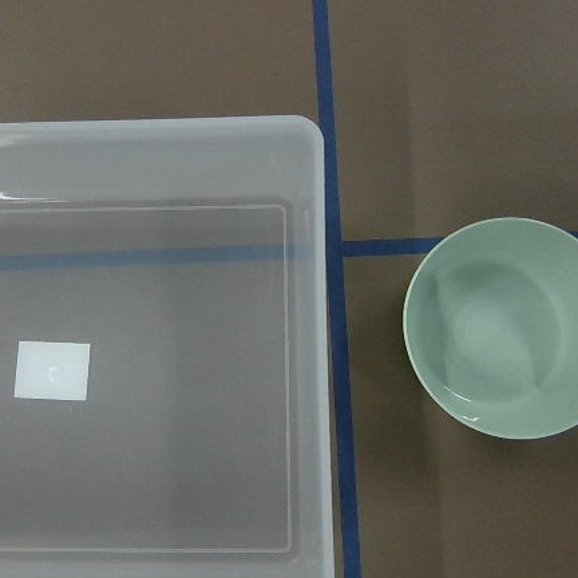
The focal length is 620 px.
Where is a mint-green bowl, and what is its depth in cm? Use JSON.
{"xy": [518, 331], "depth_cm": 37.6}
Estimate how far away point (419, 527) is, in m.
0.361
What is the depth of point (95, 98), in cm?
40.6
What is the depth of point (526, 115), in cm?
39.3
